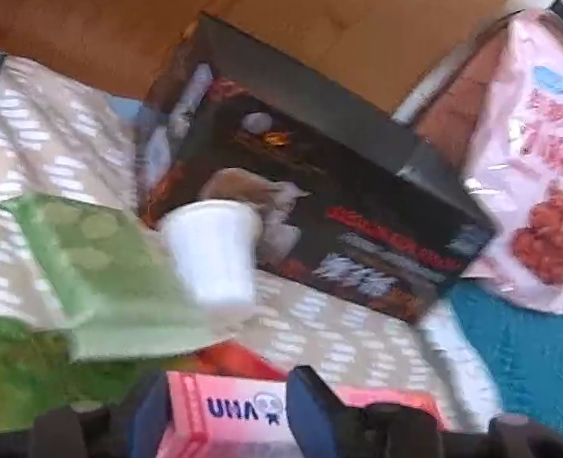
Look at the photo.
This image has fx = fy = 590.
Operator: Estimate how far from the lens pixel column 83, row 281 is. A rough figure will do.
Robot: 7 inches
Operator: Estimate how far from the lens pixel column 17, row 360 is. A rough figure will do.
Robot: 7 inches
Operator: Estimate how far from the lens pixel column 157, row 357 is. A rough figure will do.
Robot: 8 inches
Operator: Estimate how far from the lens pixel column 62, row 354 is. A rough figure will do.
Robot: 7 inches
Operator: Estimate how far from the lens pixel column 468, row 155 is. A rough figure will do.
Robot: 19 inches
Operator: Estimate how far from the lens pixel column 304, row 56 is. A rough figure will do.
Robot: 17 inches
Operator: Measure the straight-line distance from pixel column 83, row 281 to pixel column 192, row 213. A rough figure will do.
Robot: 3 inches
